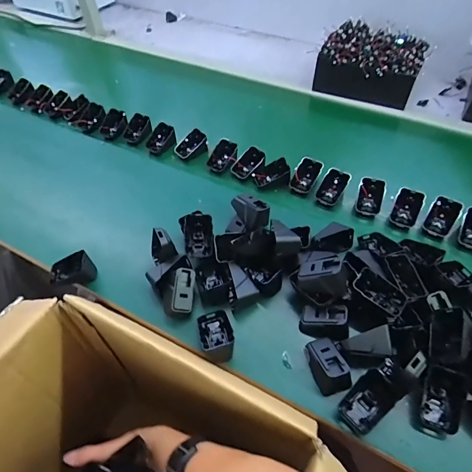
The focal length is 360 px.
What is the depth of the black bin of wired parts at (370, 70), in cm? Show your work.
Edges: (319, 50), (416, 79)
Real size: about 24.8 cm
Size in the image = sqrt((416 - 319)^2 + (79 - 50)^2) = 101 px
Distance = focal length * real size / size in the image = 360 * 24.8 / 101 = 88.4 cm
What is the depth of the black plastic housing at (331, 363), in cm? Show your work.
Edges: (319, 338), (338, 392)
Real size: about 7.4 cm
Size in the image = sqrt((338 - 319)^2 + (392 - 338)^2) = 57 px
Distance = focal length * real size / size in the image = 360 * 7.4 / 57 = 46.7 cm
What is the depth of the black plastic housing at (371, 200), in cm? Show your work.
Edges: (374, 178), (365, 217)
Real size: about 7.2 cm
Size in the image = sqrt((374 - 365)^2 + (217 - 178)^2) = 40 px
Distance = focal length * real size / size in the image = 360 * 7.2 / 40 = 64.8 cm
